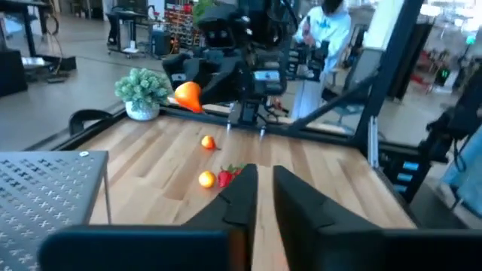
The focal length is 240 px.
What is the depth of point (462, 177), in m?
2.10
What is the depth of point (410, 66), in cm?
457.8
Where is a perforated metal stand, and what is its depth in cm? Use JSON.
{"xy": [50, 180], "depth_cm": 24.0}
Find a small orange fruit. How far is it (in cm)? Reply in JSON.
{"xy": [206, 177], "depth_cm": 48.0}
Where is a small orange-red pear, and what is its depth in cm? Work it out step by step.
Location: (188, 90)
Endpoints: (187, 82), (189, 109)
Apparent size = sqrt((189 - 187)^2 + (109 - 82)^2) = 27 px
True size: about 3.0 cm
Depth = focal length * true size / apparent size = 240 * 3.0 / 27 = 26.7 cm
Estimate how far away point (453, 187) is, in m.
2.17
